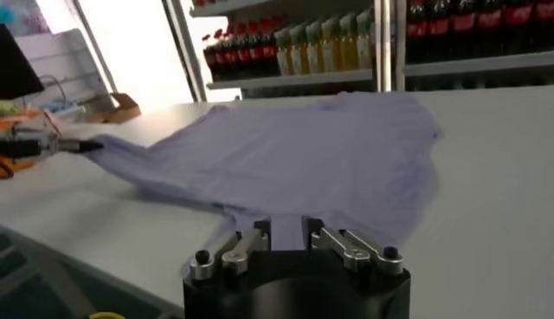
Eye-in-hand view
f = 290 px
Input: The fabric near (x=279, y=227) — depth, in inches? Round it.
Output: 13 inches
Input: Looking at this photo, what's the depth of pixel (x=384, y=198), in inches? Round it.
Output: 14 inches
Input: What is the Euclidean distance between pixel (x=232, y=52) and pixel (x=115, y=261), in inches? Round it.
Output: 50 inches
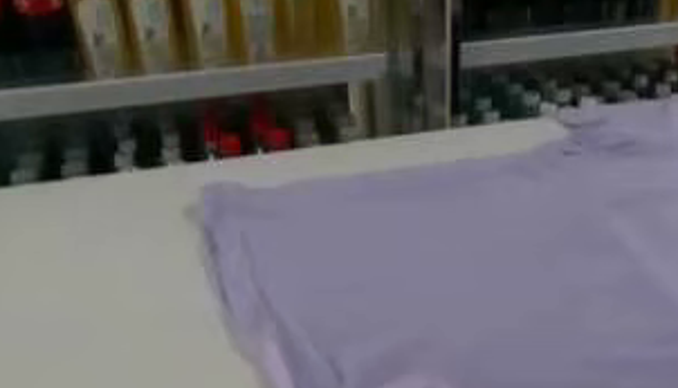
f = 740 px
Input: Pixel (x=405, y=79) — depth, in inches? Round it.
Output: 45 inches
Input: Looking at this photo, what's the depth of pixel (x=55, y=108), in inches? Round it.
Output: 43 inches
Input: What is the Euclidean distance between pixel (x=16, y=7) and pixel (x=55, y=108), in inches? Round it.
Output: 5 inches
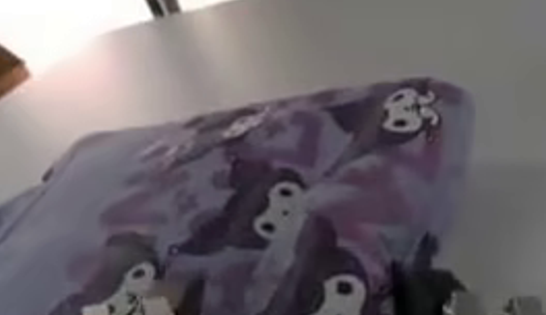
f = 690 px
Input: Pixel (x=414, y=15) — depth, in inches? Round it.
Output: 19 inches
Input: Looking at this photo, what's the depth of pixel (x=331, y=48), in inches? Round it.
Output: 19 inches
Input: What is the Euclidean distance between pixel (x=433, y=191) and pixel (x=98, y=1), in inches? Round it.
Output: 96 inches
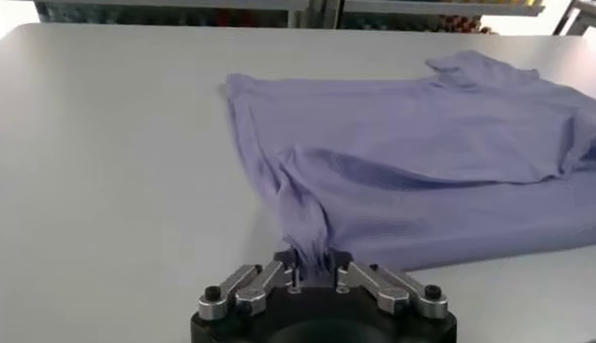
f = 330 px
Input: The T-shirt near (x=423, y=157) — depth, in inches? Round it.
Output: 14 inches
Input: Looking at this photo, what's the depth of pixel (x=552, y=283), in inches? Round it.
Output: 10 inches
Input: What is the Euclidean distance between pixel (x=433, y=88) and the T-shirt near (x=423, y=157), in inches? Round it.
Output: 7 inches
